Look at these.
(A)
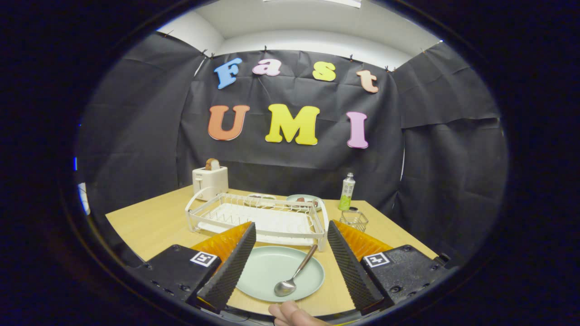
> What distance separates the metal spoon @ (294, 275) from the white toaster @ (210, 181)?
The Euclidean distance from the metal spoon @ (294, 275) to the white toaster @ (210, 181) measures 53.7 centimeters.
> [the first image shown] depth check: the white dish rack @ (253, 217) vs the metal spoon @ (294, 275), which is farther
Between the white dish rack @ (253, 217) and the metal spoon @ (294, 275), the object deeper in the scene is the white dish rack.
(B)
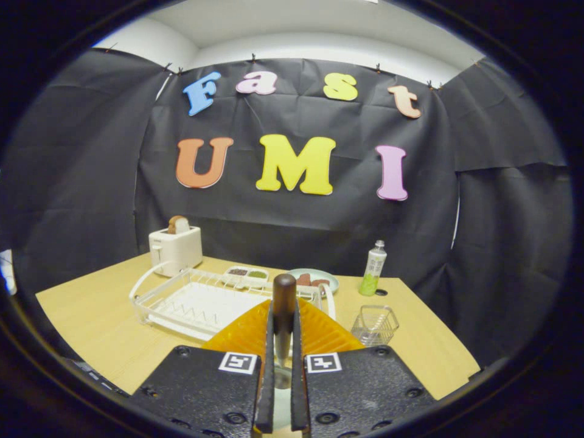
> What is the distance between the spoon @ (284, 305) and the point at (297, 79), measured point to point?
From the spoon @ (284, 305) to the point at (297, 79) it is 115.2 centimeters.
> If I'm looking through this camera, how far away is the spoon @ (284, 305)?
From the look of it, the spoon @ (284, 305) is 10.3 centimeters from the camera.
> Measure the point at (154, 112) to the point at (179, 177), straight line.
The 3D distance between the point at (154, 112) and the point at (179, 177) comes to 57.7 centimeters.
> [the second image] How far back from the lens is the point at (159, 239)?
The distance from the camera to the point at (159, 239) is 49.6 centimeters.
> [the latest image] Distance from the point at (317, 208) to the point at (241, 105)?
As the crow flies, the point at (241, 105) to the point at (317, 208) is 71.1 centimeters.
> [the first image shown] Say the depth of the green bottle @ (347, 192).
The estimated depth of the green bottle @ (347, 192) from the camera is 66.4 centimeters.
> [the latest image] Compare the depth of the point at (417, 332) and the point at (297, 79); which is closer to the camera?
Out of the point at (417, 332) and the point at (297, 79), closest to the camera is the point at (417, 332).
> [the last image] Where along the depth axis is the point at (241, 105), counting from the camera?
The distance between the lens and the point at (241, 105) is 81.0 centimeters.
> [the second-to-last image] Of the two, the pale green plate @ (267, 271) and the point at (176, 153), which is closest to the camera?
Comparing the pale green plate @ (267, 271) and the point at (176, 153), the smaller distance from the camera belongs to the pale green plate @ (267, 271).
